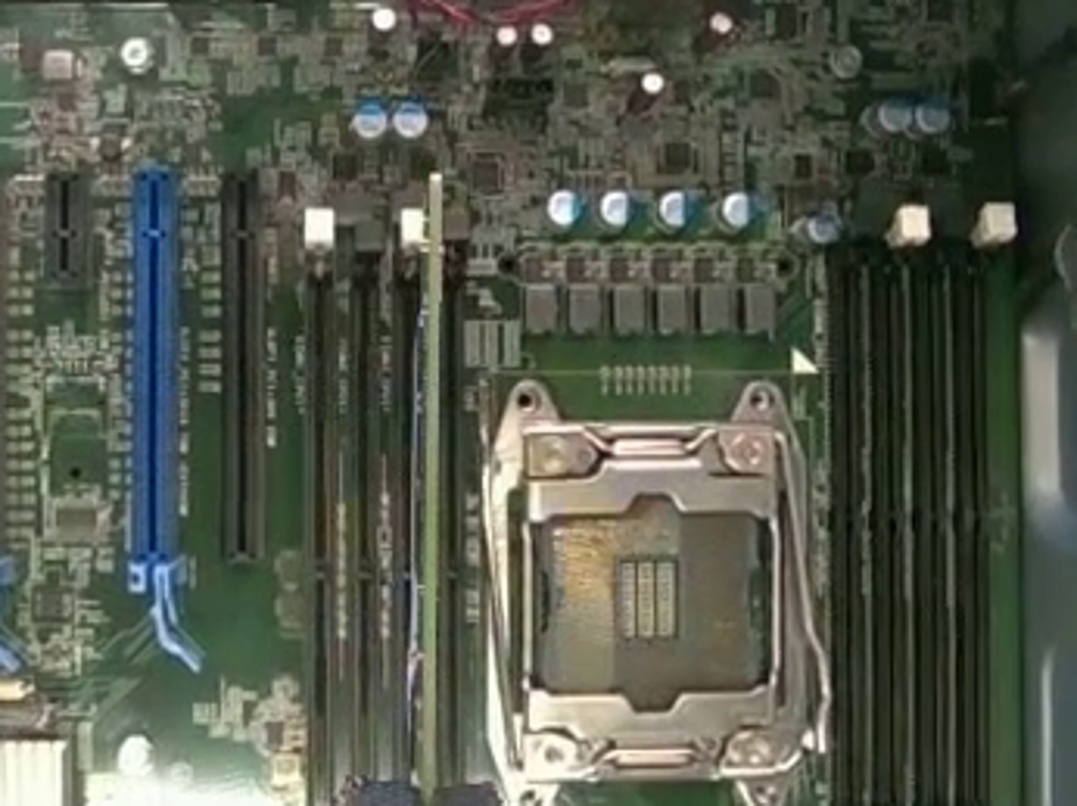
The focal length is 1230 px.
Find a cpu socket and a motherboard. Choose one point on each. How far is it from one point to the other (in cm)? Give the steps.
Cpu socket: pixel (649, 546), depth ≈ 29.1 cm
Motherboard: pixel (238, 412), depth ≈ 29.0 cm
Gap in the image plane ≈ 10.2 cm
Depth gap = 29.1 − 29.0 = 0.1 cm
Straight-line distance = √(gap in the image plane² + depth gap²) = √(10.2² + 0.1²) = 10.2 cm
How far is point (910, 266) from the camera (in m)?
0.294
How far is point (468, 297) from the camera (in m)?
0.295
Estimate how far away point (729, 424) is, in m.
0.291
